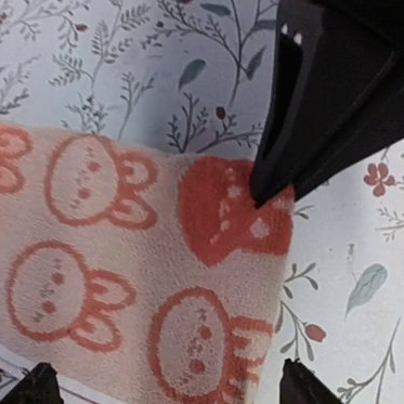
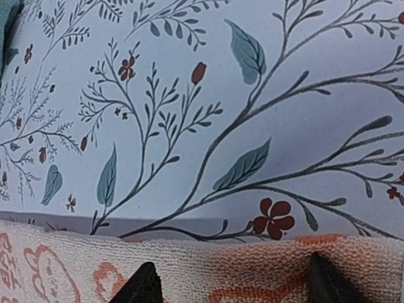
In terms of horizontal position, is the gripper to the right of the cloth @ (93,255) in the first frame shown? Yes.
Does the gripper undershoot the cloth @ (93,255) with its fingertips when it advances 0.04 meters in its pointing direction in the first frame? Yes.
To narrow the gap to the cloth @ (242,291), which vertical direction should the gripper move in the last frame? Down.
